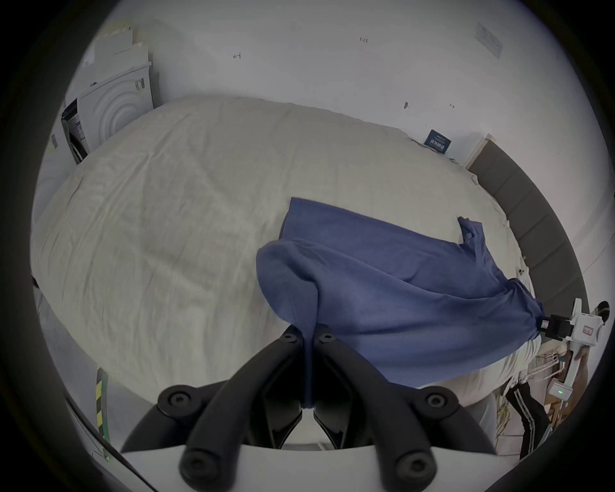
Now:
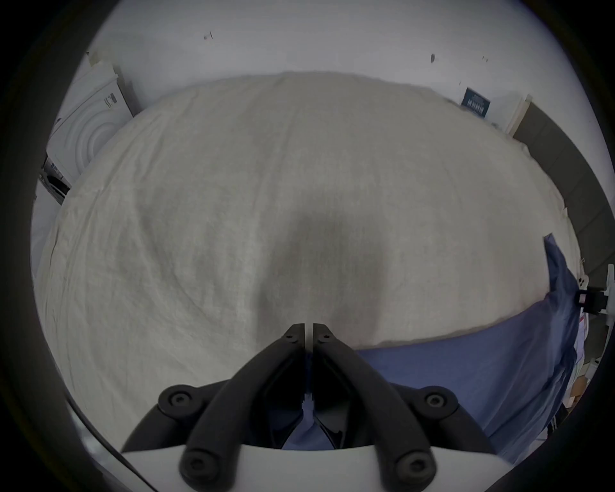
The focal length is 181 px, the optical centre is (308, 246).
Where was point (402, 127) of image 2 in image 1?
[360, 155]
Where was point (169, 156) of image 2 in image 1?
[221, 147]
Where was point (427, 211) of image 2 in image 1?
[361, 194]
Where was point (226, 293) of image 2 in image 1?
[269, 208]
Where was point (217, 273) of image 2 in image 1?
[264, 201]
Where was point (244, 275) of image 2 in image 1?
[278, 203]
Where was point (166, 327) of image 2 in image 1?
[232, 220]
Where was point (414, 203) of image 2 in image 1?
[355, 190]
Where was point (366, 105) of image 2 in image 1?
[342, 140]
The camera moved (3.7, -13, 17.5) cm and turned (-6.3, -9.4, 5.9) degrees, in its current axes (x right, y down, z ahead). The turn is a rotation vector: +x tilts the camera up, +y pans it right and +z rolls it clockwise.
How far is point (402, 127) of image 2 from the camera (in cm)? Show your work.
Same point in image 1: (360, 155)
Lens distortion: too large to triangulate
Depth by eye ≈ 23.7 cm
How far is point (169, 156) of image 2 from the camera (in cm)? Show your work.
Same point in image 1: (221, 147)
Lens distortion: too large to triangulate
Depth by eye ≈ 20.9 cm
